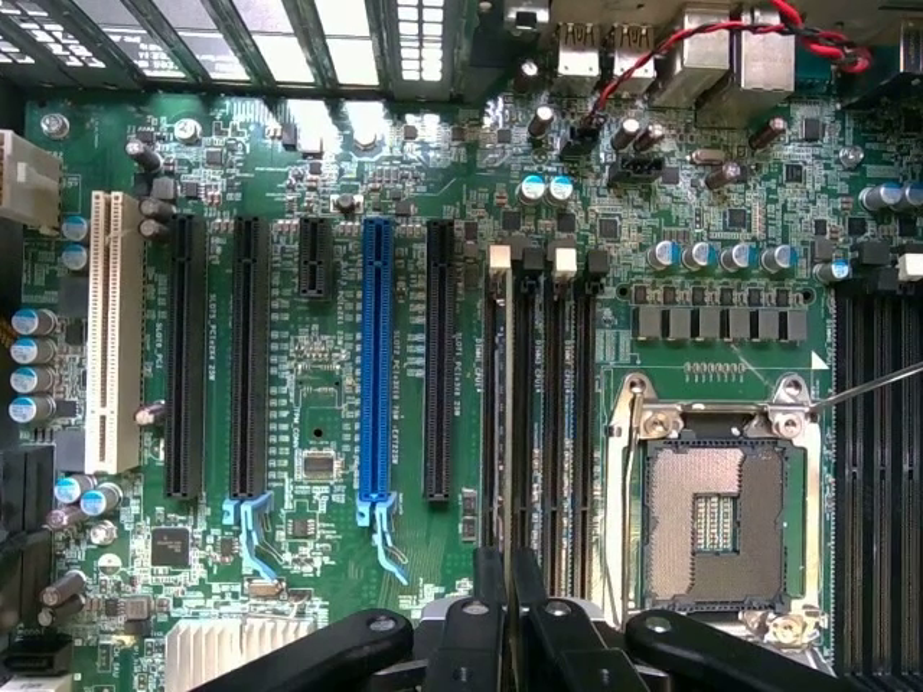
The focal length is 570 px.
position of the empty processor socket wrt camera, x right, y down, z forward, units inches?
(3.6, 2.4, 7.7)
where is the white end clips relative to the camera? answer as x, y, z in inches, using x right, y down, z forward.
(0.5, -1.1, 6.9)
